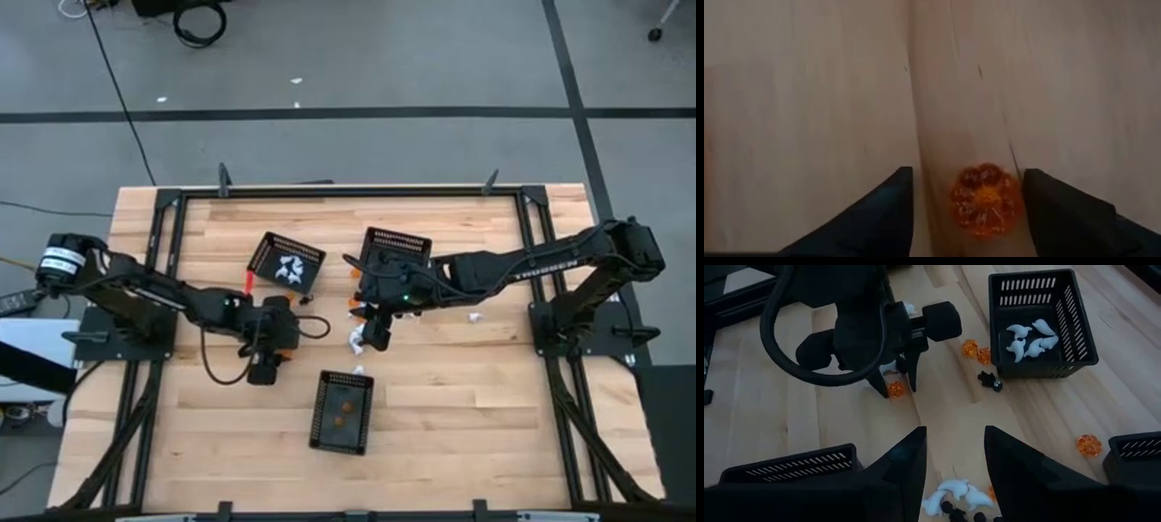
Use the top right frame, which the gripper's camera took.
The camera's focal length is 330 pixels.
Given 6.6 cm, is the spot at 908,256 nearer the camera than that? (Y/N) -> N
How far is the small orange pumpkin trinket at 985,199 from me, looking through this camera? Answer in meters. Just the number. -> 0.101
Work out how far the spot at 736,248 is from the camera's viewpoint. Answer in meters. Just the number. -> 0.101
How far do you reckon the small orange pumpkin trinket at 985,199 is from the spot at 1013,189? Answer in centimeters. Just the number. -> 1.0
